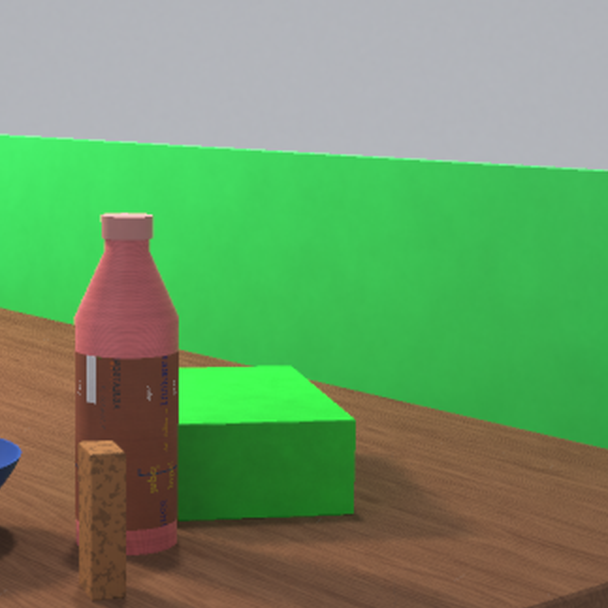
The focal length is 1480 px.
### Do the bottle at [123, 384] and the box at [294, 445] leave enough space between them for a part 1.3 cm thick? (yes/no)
No

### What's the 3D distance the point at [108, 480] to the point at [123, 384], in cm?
8.5 cm

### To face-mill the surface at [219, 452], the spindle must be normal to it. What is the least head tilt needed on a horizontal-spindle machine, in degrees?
0°

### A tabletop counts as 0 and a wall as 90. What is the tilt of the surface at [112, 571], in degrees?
90°

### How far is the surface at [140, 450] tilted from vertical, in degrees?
0°

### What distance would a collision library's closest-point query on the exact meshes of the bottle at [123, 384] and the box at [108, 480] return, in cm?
4.6 cm

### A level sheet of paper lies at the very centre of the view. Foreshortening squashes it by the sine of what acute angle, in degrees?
8°

